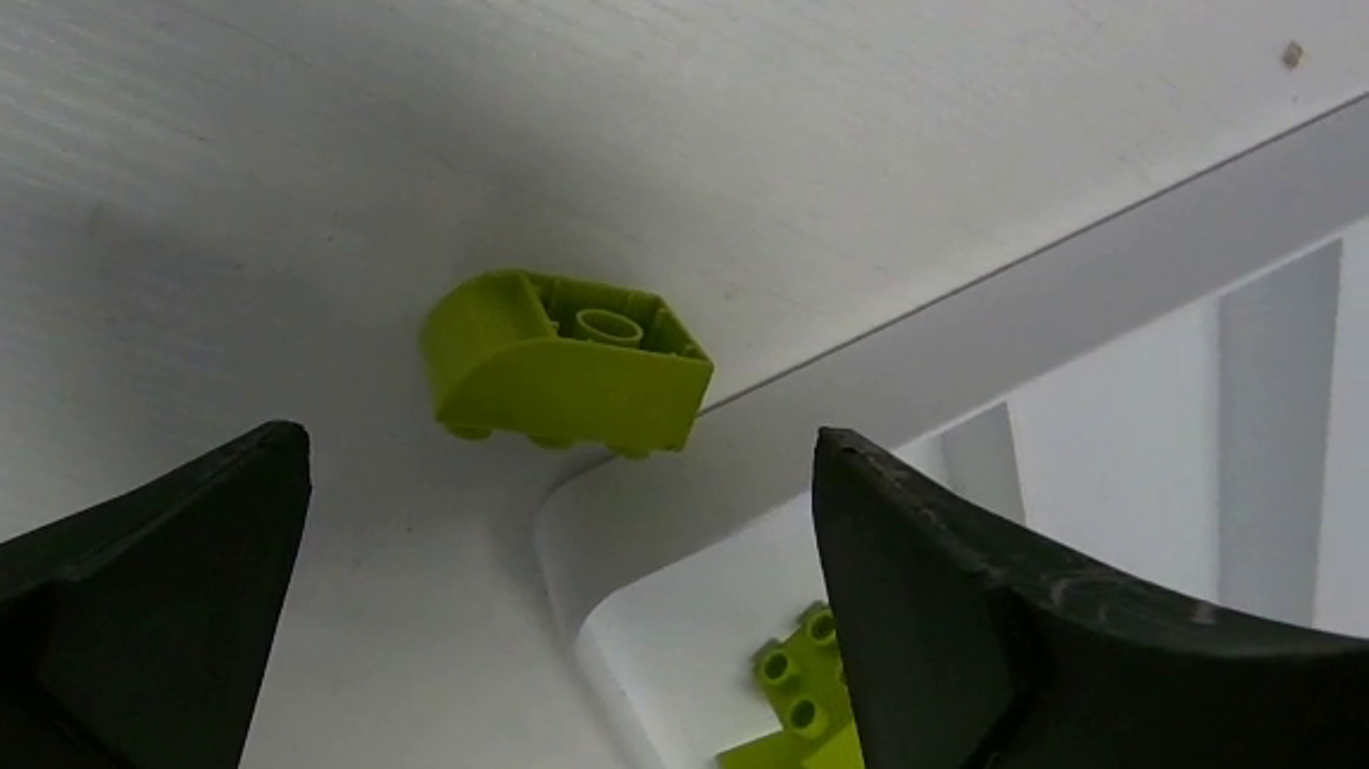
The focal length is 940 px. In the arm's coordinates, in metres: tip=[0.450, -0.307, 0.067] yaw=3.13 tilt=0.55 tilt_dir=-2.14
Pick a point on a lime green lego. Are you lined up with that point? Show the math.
Lime green lego: pixel (551, 358)
Spot straight below the gripper: (531, 402)
Offset right in the image ≈ 0.003 m
Offset up in the image ≈ 0.009 m
Image right, in the arm's axes = (cos(yaw), sin(yaw)) = (cos(3.13), sin(3.13)) = (-1.000, 0.012)
Image up, in the arm's axes = (-sin(yaw), cos(yaw)) = (-0.012, -1.000)
Move = offset right × image right + offset up × image up = 0.003 × (-1.000, 0.012) + 0.009 × (-0.012, -1.000) = (-0.003, -0.009) m
Target = tip + move = (0.450, -0.307) + (-0.003, -0.009) = (0.447, -0.316) m
Distance to move = √((-0.003)² + (-0.009)²) = 0.009 m
Lined up (within 0.02 m)? 0.009 < 0.02, so yes
